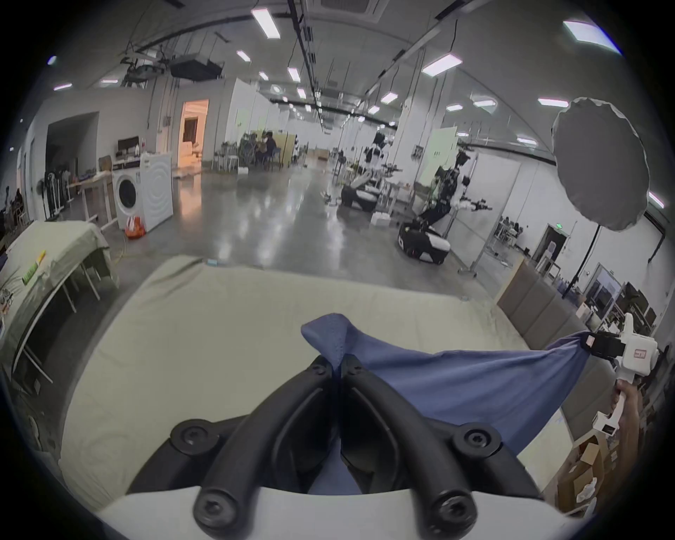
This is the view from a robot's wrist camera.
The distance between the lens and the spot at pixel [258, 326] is 60.2cm.
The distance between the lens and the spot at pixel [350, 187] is 368.7cm.
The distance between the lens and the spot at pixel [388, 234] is 302.2cm.
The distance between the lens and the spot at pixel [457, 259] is 291.0cm.
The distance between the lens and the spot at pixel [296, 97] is 518.8cm.
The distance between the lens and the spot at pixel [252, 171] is 529.9cm.
